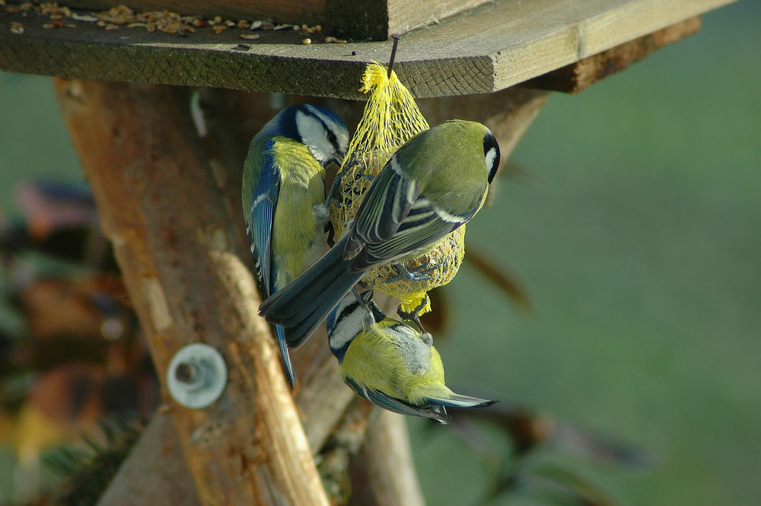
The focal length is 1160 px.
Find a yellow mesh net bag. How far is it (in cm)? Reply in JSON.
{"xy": [367, 163], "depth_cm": 46.2}
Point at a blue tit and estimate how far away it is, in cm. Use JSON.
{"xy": [288, 195], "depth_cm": 49.7}
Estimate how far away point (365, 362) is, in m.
0.468
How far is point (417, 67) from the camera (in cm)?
44.6
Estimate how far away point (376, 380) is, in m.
0.465
